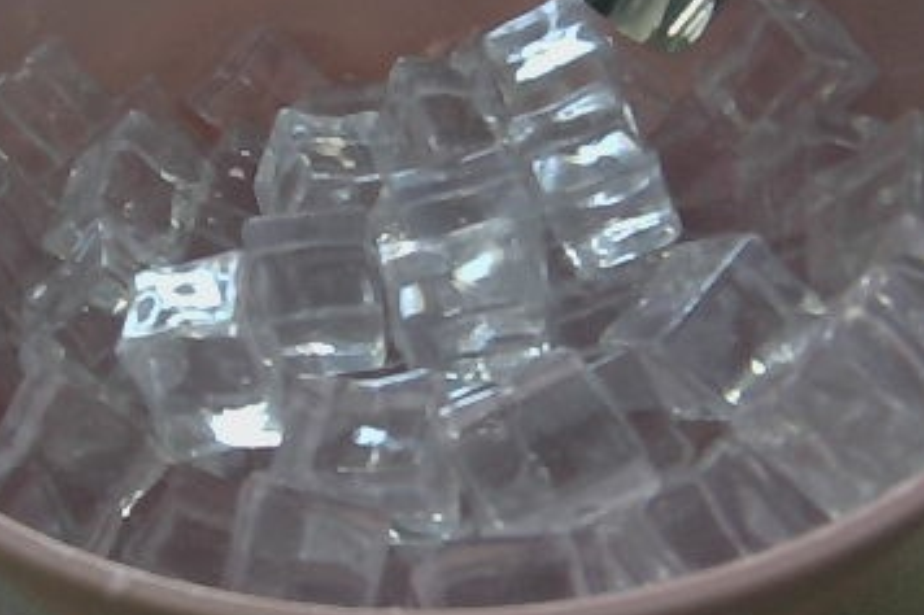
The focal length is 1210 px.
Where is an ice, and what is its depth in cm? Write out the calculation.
Pixel: (310, 265)
Edge pixels: (249, 298), (376, 287)
Span in the image = sqrt((376 - 249)^2 + (298 - 287)^2) = 127 px
True span ≈ 2.2 cm
Distance = focal length * true span / span in the image = 1210 * 2.2 / 127 = 21.0 cm
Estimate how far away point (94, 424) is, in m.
0.183
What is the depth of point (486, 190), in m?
0.212
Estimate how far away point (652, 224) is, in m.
0.207
